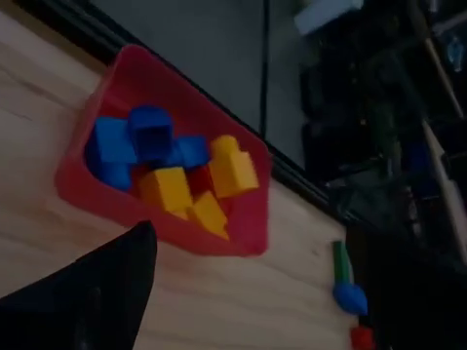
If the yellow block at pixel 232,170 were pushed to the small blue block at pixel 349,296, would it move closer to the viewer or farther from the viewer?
farther
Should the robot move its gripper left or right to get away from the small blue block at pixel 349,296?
left
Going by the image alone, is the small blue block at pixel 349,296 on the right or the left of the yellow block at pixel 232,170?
right
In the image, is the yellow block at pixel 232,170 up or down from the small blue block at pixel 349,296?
up
